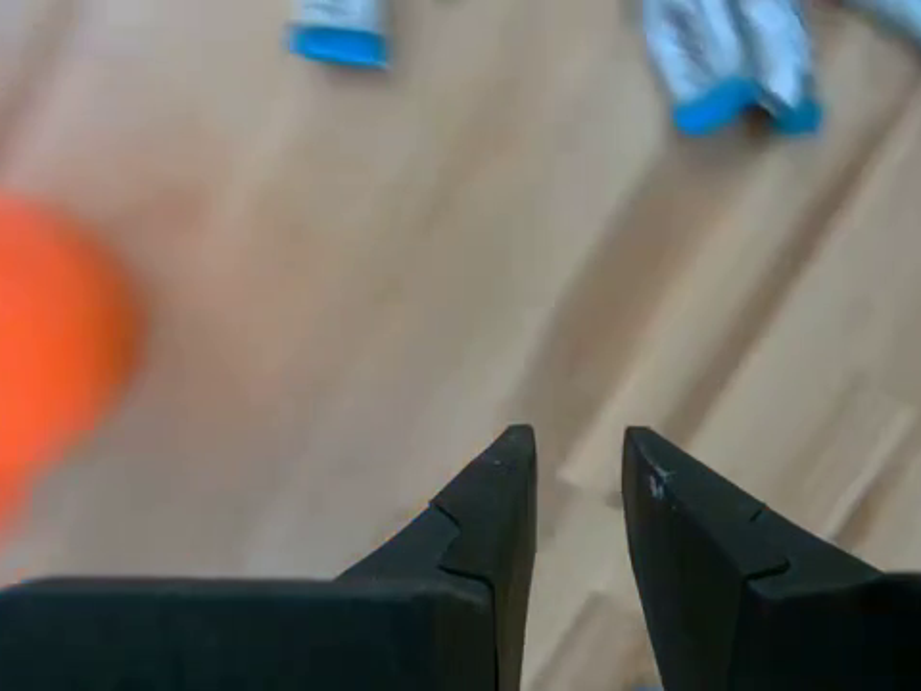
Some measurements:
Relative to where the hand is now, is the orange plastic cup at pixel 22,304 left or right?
Left
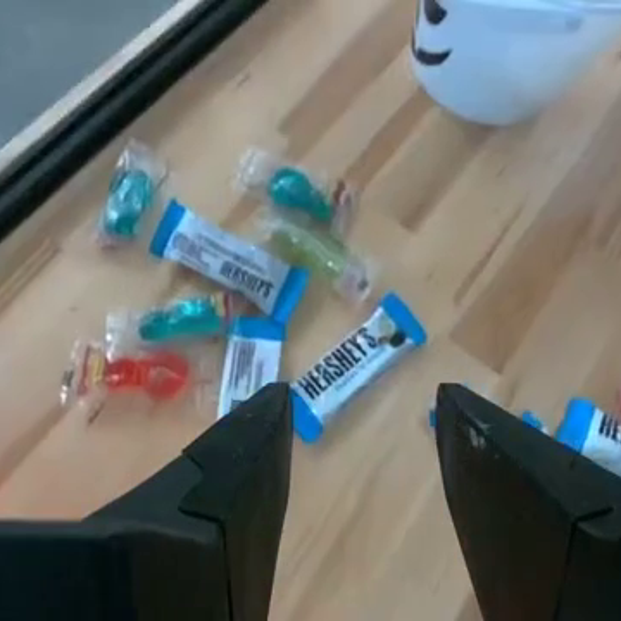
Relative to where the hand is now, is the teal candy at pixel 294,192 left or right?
Left
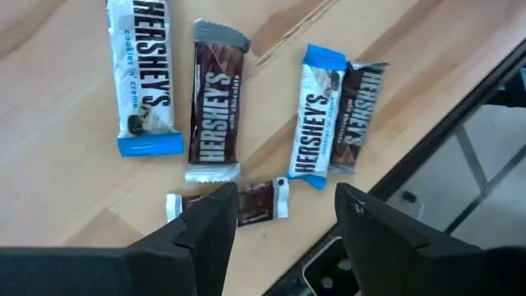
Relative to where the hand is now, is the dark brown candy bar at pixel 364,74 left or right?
Right
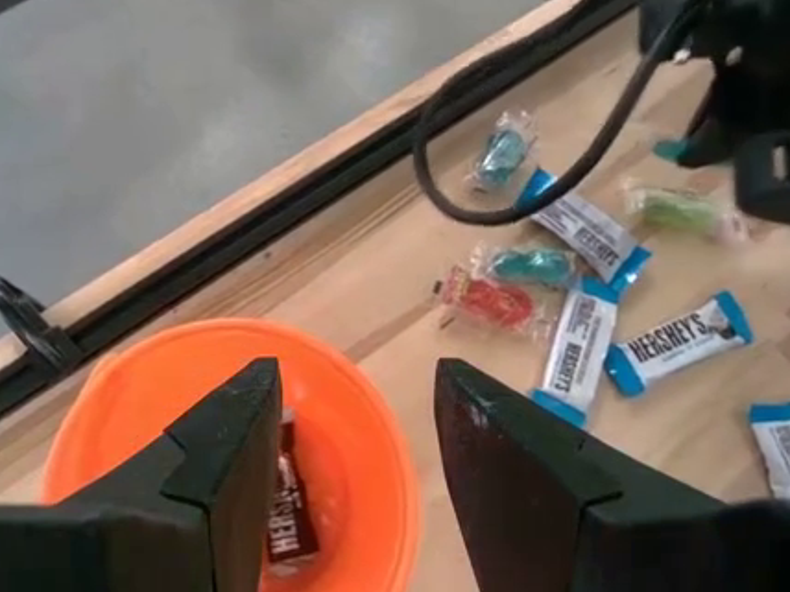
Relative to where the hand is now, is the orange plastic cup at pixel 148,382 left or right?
Left
